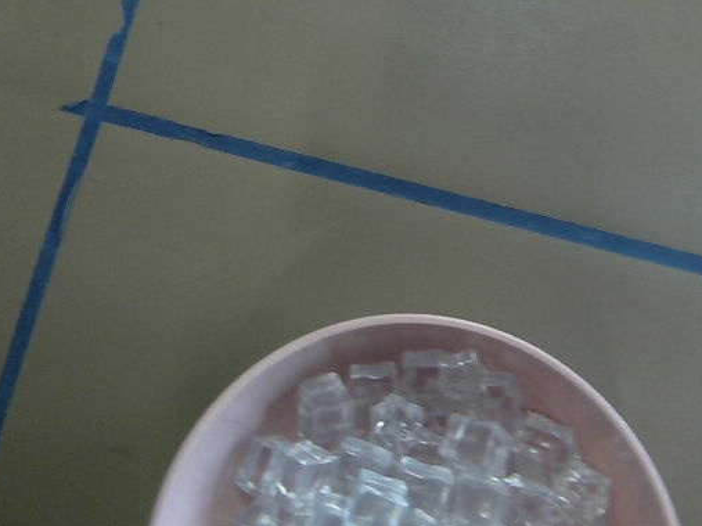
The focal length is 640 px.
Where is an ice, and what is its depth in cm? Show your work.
Position in the image: (324, 399)
Edge pixels: (326, 374), (326, 447)
Size in pixels = 447 − 374 = 73 px
Real size ≈ 3.1 cm
Depth = focal length × real size ÷ size in pixels = 640 × 3.1 ÷ 73 = 27.2 cm
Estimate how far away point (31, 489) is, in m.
0.327
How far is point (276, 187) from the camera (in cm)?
34.2
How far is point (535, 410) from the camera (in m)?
0.283
